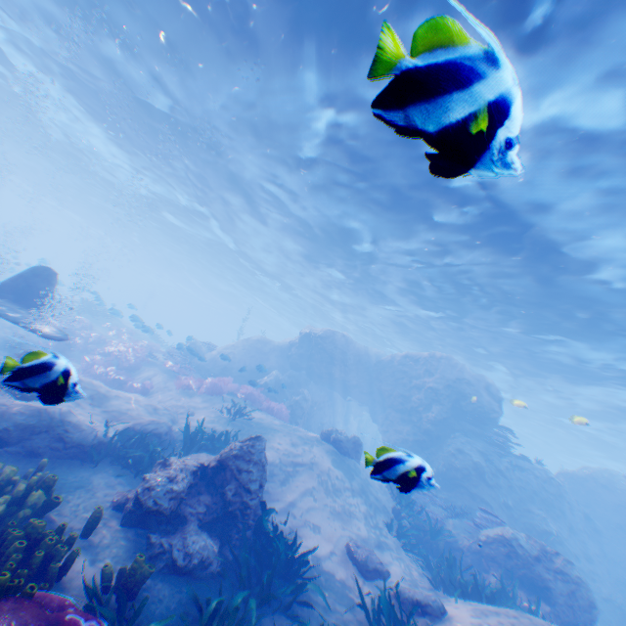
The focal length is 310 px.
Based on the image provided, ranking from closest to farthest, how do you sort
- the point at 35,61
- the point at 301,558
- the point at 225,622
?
1. the point at 225,622
2. the point at 301,558
3. the point at 35,61

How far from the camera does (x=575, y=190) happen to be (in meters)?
9.74

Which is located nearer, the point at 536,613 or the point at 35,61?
the point at 536,613

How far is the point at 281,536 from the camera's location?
6.59 meters

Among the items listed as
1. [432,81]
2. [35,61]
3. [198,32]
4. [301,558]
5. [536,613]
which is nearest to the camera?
[432,81]

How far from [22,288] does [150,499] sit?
358 inches

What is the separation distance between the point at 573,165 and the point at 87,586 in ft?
45.7

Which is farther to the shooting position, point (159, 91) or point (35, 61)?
point (35, 61)

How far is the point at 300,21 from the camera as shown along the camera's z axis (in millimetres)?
8883

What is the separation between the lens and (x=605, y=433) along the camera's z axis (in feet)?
95.4

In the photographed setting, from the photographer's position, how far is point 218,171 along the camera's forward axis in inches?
711

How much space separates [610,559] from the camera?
17484 mm

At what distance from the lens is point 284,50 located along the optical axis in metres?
9.88

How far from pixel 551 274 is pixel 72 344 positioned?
26085 mm

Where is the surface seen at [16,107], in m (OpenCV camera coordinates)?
(-21.24, -14.73, 22.39)

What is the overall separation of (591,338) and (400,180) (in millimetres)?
13608

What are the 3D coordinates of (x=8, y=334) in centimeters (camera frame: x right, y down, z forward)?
(-1650, 114, 1695)

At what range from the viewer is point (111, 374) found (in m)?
16.9

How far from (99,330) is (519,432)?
2113 inches

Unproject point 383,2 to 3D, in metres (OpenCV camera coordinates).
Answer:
(1.74, -7.61, 7.67)

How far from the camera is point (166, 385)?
53.0ft

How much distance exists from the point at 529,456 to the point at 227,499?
243 ft

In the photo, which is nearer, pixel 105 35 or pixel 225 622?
pixel 225 622
